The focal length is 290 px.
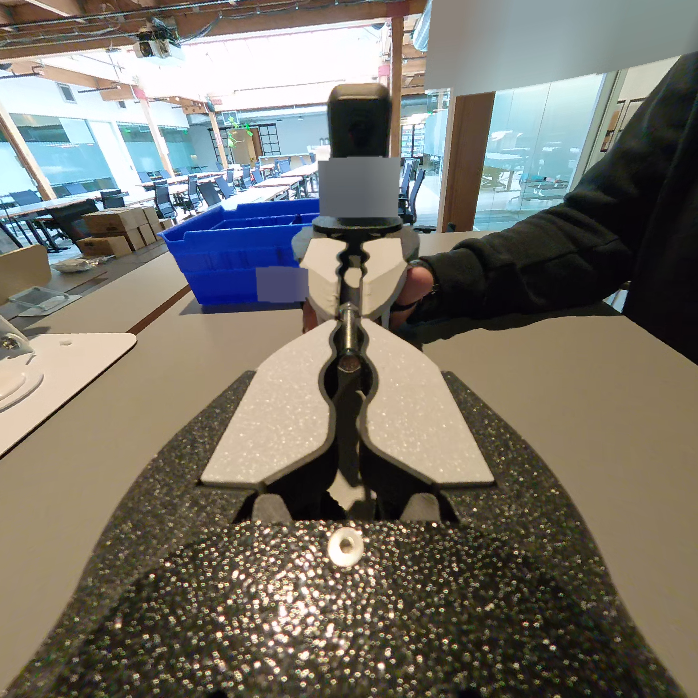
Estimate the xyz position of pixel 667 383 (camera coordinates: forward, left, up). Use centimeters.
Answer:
(24.3, -26.4, -2.9)

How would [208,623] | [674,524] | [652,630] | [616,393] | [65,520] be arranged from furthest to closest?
[616,393]
[65,520]
[674,524]
[652,630]
[208,623]

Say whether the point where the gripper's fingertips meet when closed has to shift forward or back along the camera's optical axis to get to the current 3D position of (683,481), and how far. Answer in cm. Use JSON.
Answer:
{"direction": "forward", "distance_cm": 3.2}

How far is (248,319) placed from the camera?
0.382 meters

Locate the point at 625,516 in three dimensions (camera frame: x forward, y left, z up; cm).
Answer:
(16.2, -15.3, -9.3)

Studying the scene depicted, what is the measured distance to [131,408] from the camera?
0.843ft

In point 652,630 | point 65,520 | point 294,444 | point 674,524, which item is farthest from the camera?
point 65,520

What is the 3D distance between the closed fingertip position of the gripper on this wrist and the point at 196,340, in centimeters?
27.0

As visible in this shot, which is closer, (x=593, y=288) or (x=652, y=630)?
(x=652, y=630)

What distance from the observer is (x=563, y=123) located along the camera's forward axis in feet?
8.835

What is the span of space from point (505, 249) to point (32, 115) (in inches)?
322.99

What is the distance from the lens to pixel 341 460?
0.202 m

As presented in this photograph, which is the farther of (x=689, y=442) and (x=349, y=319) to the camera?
(x=689, y=442)

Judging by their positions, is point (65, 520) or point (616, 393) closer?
point (65, 520)

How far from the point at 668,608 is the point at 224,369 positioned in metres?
0.328

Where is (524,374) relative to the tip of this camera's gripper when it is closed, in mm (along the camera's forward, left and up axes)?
(118, -157, -32)

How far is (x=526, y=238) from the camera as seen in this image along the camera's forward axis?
31.5 cm

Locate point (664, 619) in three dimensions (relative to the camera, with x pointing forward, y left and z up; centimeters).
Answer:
(12.8, -13.8, -11.8)

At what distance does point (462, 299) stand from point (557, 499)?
0.282m

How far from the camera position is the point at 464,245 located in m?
0.319

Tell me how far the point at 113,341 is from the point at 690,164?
59.2 centimetres

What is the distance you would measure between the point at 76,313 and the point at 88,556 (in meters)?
0.406

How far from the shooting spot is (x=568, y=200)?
325 mm

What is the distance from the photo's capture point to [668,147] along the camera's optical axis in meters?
0.264

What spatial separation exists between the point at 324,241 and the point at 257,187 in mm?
5396

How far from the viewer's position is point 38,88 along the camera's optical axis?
16.189 ft

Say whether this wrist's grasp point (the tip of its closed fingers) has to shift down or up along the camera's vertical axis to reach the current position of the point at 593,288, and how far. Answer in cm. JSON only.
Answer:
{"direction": "up", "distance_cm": 5.8}
